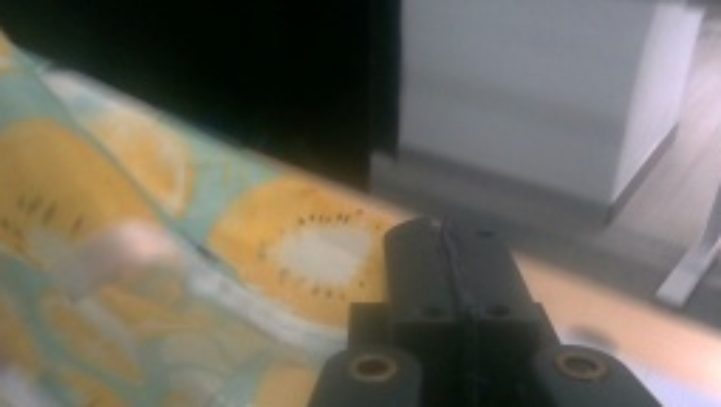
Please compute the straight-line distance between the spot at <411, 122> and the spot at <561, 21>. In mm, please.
It comes to 603 mm.
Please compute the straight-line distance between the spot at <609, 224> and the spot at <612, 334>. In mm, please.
It comes to 1443 mm.
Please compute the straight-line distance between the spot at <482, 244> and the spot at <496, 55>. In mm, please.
It comes to 1756 mm.
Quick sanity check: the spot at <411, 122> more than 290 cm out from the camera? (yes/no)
no
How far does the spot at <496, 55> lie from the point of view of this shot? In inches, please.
Roughly 70 in.
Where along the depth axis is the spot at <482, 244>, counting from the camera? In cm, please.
Maybe 11 cm.
